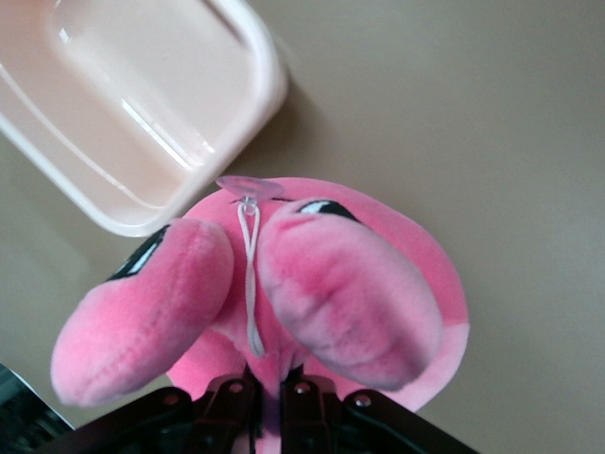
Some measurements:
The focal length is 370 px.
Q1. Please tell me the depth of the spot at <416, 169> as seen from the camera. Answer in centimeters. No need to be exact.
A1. It's 40 cm away.

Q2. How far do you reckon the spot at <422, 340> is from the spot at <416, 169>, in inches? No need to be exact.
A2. Close to 13 in.

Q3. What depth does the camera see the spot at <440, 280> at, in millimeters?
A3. That's 157 mm.

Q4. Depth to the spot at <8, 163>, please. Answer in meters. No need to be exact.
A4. Estimated at 0.53 m.

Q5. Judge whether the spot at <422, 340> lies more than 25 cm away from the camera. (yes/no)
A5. No

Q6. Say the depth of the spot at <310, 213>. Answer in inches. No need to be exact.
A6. Maybe 5 in.

